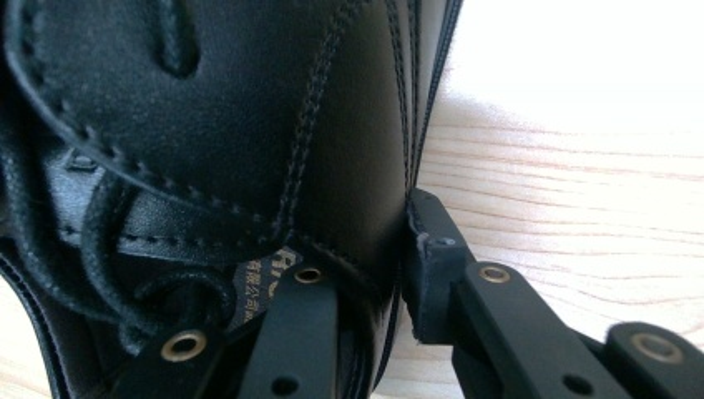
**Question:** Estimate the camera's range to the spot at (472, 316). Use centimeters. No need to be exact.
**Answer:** 6

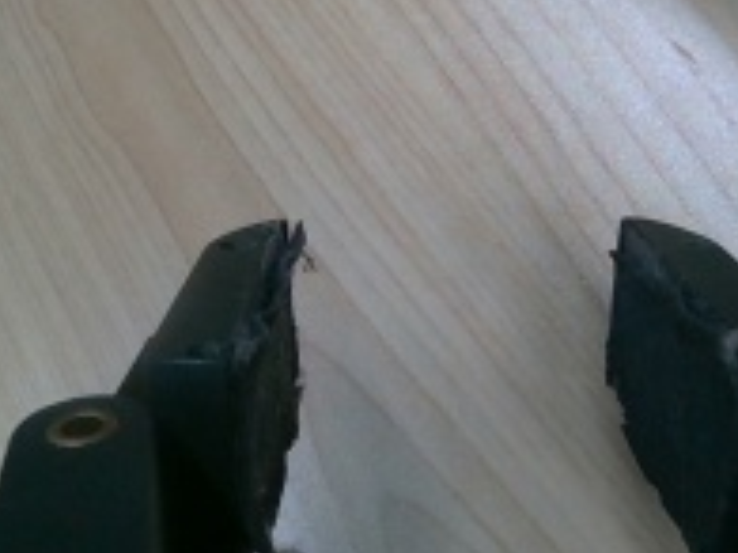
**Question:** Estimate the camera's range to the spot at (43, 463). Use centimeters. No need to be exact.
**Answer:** 7

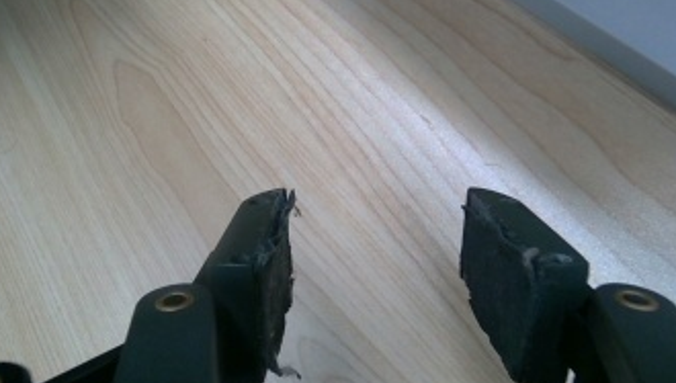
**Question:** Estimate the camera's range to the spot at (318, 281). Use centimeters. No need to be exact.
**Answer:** 15

